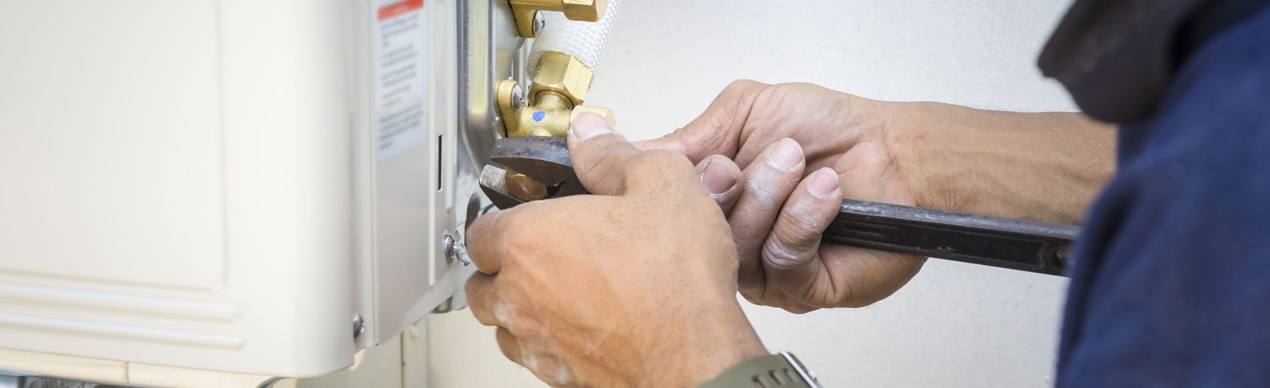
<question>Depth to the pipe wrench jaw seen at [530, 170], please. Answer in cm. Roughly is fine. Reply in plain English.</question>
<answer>The pipe wrench jaw seen at [530, 170] appears at a camera distance of 52 centimeters.</answer>
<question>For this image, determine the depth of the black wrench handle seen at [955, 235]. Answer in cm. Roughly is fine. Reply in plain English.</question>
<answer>The range from the camera to the black wrench handle seen at [955, 235] is 50 centimeters.</answer>
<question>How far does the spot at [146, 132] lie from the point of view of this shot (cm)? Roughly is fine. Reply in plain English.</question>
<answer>Looking through the camera, the spot at [146, 132] is about 43 centimeters away.</answer>
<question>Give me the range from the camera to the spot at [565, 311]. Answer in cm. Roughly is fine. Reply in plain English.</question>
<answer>The estimated depth of the spot at [565, 311] from the camera is 46 centimeters.</answer>
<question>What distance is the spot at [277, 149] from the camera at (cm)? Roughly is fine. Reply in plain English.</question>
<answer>The distance between the lens and the spot at [277, 149] is 42 centimeters.</answer>
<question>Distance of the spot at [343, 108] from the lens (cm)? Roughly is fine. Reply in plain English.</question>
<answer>The distance from the camera to the spot at [343, 108] comes out to 43 centimeters.</answer>
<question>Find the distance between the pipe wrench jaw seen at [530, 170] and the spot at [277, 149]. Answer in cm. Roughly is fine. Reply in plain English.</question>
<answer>The spot at [277, 149] lies at a distance from the pipe wrench jaw seen at [530, 170] of about 14 centimeters.</answer>
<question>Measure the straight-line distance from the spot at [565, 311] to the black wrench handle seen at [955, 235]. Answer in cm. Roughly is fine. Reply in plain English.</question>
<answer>Between the spot at [565, 311] and the black wrench handle seen at [955, 235], the distance is 20 centimeters.</answer>
